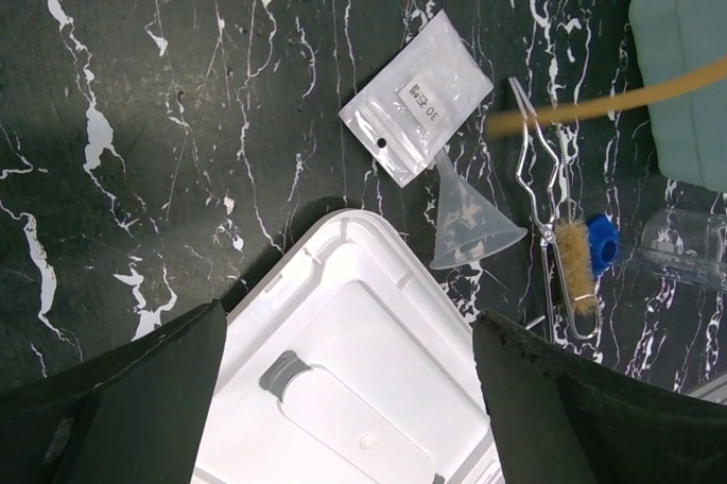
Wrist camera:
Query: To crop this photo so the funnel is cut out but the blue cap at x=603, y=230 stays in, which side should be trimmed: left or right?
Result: left
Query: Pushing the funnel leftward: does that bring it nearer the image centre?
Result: yes
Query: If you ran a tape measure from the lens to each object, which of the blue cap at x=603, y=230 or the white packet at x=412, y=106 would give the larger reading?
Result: the blue cap
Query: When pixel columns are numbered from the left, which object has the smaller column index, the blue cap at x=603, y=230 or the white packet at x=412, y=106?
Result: the white packet
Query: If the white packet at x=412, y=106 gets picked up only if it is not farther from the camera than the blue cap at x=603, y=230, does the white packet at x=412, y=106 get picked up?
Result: yes
